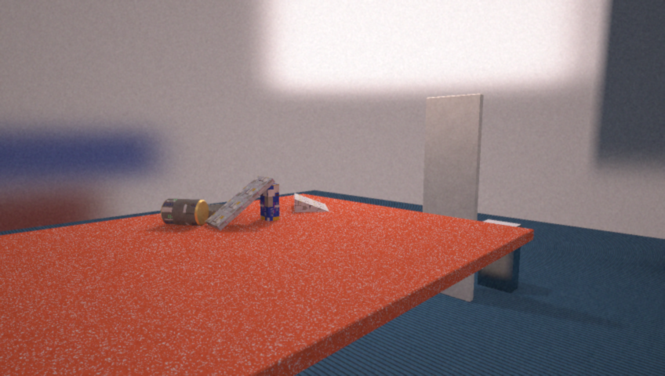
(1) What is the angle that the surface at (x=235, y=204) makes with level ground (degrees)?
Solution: 35 degrees.
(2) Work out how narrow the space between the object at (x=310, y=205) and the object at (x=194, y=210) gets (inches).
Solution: 11.3 in.
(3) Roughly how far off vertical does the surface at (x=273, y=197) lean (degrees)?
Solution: 0 degrees.
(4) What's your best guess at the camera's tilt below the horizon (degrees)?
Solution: 8 degrees.
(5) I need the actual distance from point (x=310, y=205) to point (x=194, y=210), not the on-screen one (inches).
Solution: 15.3 in.
